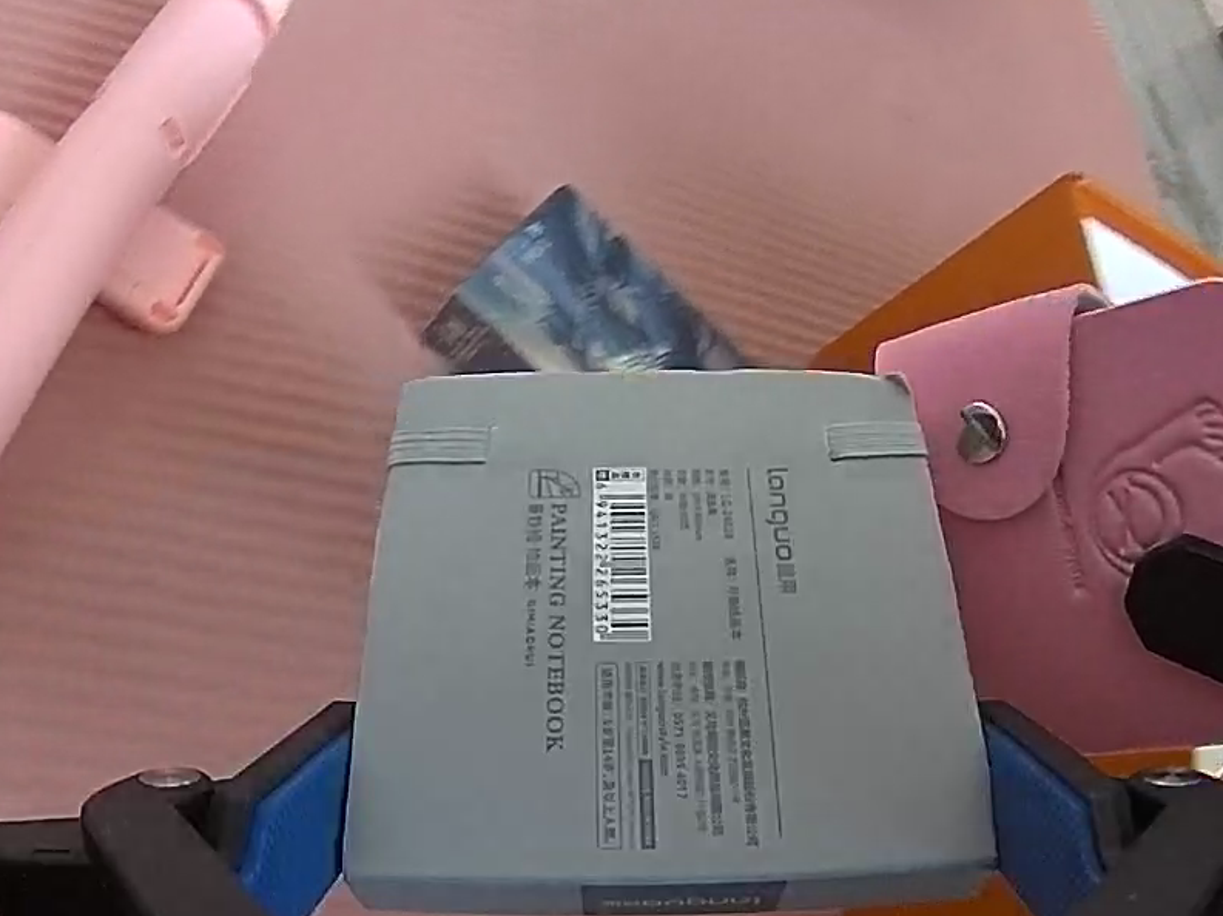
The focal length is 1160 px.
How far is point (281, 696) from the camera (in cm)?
24.1
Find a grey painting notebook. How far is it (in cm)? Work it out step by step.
Location: (665, 639)
Edge pixels: (363, 647), (963, 640)
Apparent size = √((963 - 363)² + (647 - 640)²) = 600 px
Real size ≈ 7.5 cm
Depth = focal length · real size / apparent size = 1160 · 7.5 / 600 = 14.5 cm
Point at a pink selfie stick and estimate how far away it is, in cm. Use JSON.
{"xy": [54, 284], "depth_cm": 21.0}
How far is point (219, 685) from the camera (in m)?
0.234
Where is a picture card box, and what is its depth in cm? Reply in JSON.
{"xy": [580, 307], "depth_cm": 30.1}
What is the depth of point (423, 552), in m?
0.147
